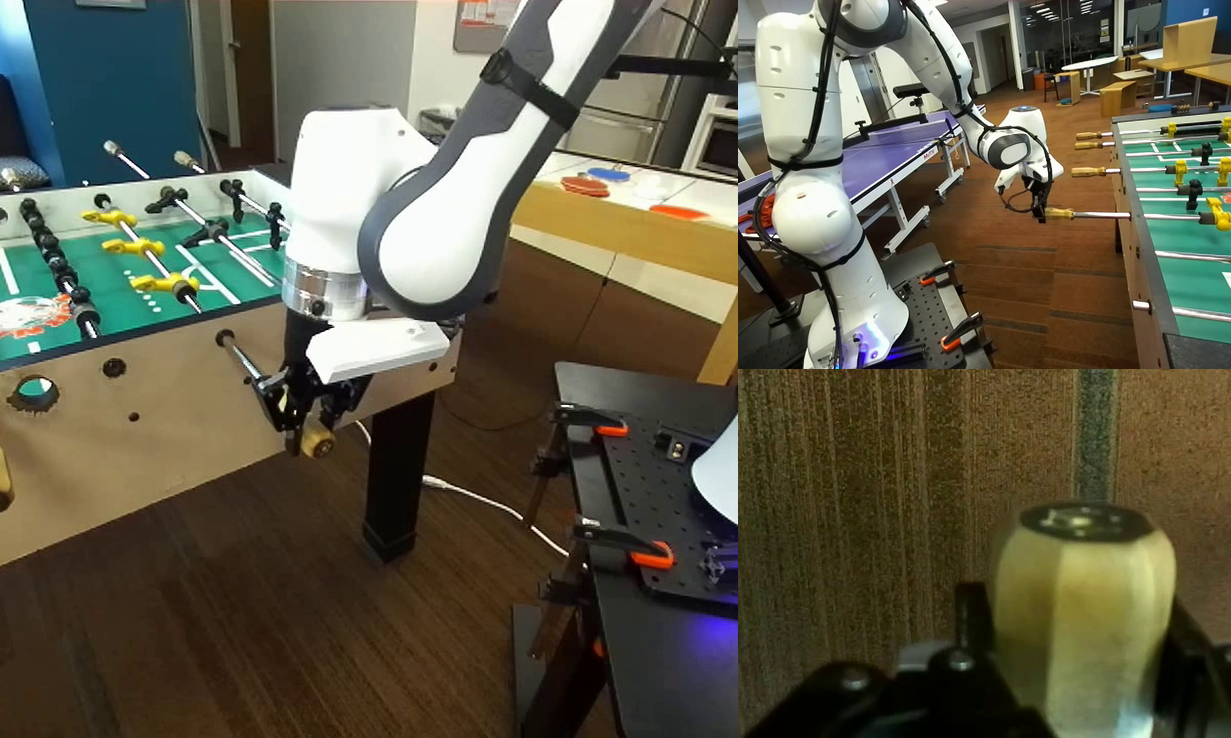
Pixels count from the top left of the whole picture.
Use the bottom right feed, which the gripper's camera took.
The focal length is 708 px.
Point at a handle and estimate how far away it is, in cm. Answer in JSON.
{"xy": [1089, 615], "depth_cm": 12.9}
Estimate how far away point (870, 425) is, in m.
0.960
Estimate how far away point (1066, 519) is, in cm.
13.4
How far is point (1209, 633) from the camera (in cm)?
114.9
